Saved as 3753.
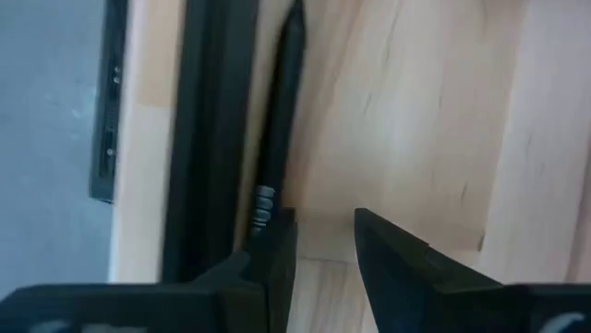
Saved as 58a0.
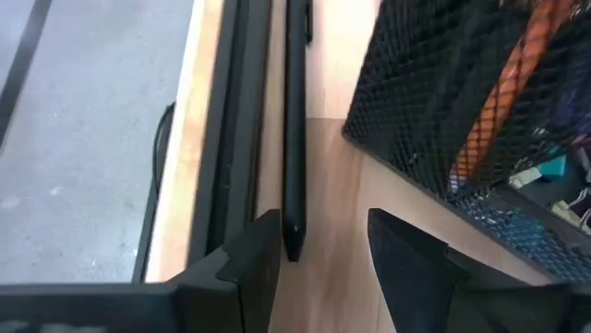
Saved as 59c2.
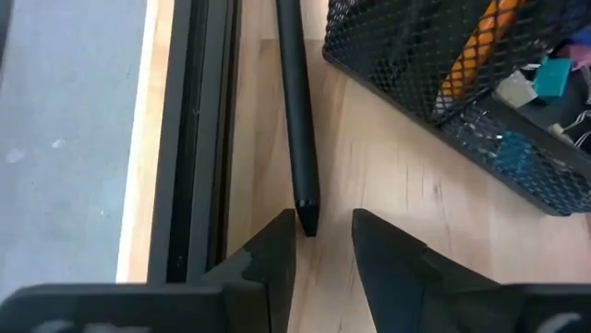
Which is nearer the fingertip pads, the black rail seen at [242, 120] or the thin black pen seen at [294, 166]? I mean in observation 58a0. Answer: the thin black pen
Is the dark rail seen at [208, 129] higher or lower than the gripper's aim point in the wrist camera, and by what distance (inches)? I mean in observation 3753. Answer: 1.4 inches up
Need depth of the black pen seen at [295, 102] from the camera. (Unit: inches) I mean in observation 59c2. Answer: ~4.3 inches
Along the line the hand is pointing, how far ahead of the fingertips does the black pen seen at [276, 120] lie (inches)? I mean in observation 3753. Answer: ~0.2 inches
